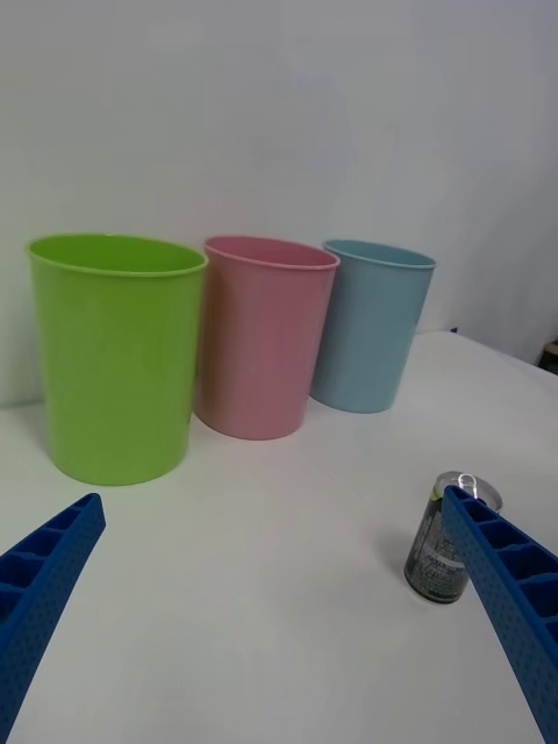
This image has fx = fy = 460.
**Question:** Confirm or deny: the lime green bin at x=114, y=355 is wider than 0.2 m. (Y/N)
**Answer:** N.

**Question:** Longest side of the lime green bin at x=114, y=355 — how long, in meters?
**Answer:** 0.262

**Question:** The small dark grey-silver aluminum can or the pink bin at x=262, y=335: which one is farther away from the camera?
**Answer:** pink bin

